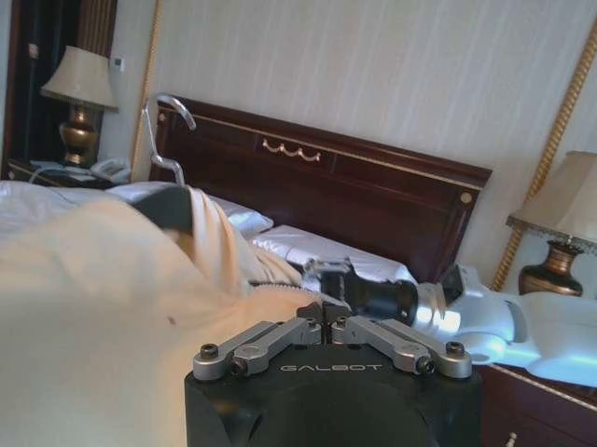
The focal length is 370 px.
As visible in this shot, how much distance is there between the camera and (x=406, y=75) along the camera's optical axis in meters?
1.763

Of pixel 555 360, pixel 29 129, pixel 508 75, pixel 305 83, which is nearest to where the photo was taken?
pixel 555 360

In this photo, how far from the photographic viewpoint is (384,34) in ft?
5.860

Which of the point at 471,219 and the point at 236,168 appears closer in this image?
the point at 471,219

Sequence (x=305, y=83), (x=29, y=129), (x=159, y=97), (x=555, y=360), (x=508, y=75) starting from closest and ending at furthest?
(x=555, y=360)
(x=508, y=75)
(x=305, y=83)
(x=159, y=97)
(x=29, y=129)

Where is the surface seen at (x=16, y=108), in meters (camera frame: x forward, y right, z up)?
(3.105, -2.424, 1.018)

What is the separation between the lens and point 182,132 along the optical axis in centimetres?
228.6

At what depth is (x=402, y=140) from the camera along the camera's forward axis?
179.8 cm

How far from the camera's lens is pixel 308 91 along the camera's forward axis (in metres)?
1.974

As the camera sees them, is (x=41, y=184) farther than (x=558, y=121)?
Yes

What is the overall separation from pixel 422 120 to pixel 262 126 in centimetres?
84.6

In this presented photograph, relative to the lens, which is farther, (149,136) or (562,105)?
(149,136)

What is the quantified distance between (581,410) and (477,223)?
817 millimetres

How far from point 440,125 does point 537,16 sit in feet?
1.838

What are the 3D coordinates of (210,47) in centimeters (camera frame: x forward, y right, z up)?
(220.3, -54.4, 108.6)

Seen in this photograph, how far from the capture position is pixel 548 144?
1.546m

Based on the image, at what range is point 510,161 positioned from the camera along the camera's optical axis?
1614mm

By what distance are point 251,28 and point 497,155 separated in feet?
4.867

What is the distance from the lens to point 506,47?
1585 millimetres

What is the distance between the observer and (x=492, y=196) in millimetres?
1654

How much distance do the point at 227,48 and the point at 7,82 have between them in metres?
2.192

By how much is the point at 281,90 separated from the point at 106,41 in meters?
1.434

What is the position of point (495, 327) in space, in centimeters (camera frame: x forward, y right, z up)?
(44.2, 23.6, -12.1)
